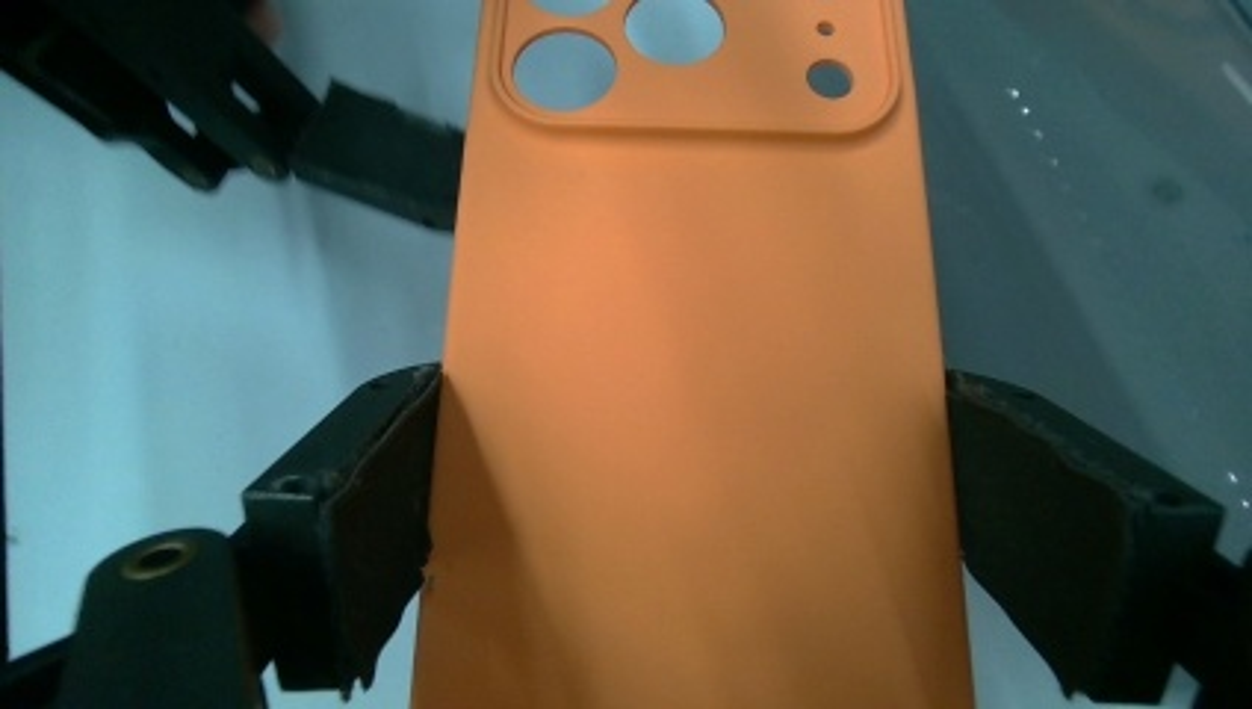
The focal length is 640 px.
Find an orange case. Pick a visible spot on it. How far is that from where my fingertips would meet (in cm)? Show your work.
Where the fingertips would meet: at (675, 391), depth ~ 11.2 cm
Orange case: at (698, 556), depth ~ 7.9 cm
Forward = object depth - fingertip depth = 7.9 - 11.2 = -3.3 cm
Right of the fingertips ~ 0.0 cm
Down from the fingertips ~ 1.8 cm
Distance = sqrt(forward**2 + right**2 + down**2) = sqrt((-3.3)**2 + 0.0**2 + 1.8**2) = 3.8 cm
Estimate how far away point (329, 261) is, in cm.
17.8
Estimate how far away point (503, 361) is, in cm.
8.4
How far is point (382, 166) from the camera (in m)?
0.132
